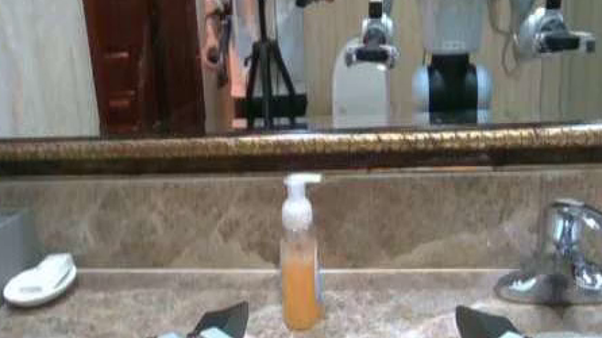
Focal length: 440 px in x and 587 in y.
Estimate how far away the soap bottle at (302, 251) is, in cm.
56.1
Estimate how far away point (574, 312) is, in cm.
57.0
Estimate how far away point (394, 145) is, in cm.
63.9
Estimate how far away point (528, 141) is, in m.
0.620
